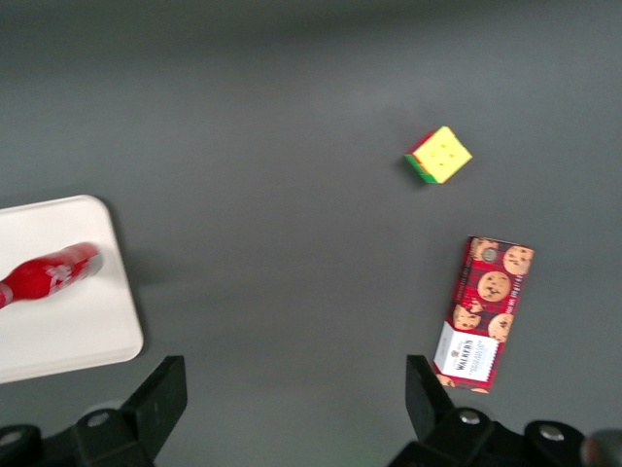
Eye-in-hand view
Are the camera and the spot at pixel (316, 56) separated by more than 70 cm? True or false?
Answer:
False
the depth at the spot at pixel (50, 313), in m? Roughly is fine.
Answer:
Roughly 0.59 m
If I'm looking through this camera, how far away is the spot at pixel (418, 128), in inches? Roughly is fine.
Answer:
Roughly 22 in
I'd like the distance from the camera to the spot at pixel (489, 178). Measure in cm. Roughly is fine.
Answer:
Roughly 57 cm
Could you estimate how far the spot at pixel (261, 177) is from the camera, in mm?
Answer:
Roughly 563 mm
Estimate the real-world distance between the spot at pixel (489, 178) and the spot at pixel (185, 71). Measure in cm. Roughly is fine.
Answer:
Roughly 48 cm
